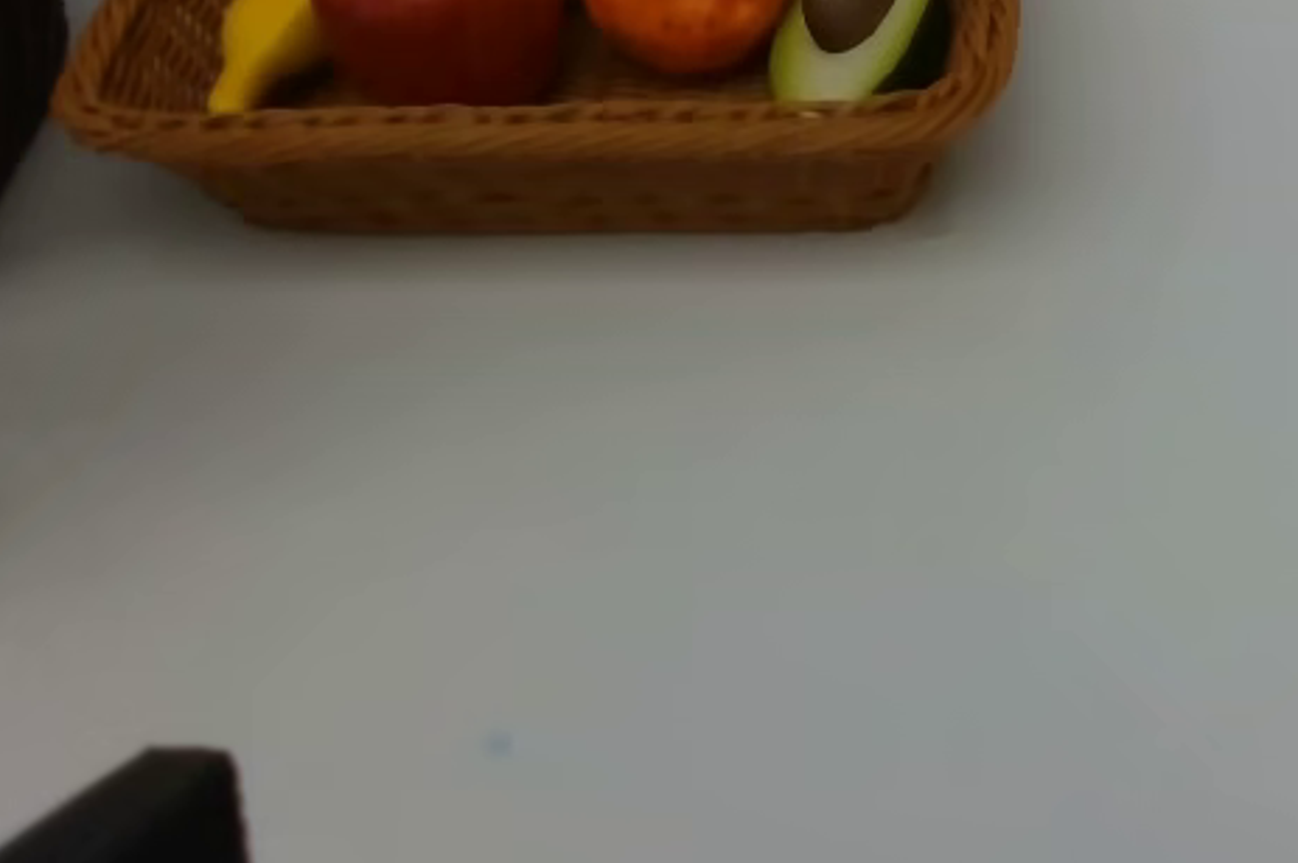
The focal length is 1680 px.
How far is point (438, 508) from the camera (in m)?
0.486
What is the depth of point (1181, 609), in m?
0.443
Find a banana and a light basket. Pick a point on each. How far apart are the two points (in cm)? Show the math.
Banana: pixel (259, 29), depth: about 55.7 cm
Light basket: pixel (567, 172), depth: about 51.6 cm
Difference in the image plane: about 11.9 cm
Depth difference = 55.7 - 51.6 = 4.1 cm
Total distance = sqrt(difference in the image plane^2 + depth difference^2) = sqrt(11.9^2 + 4.1^2) = 12.6 cm
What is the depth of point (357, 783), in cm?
42.8
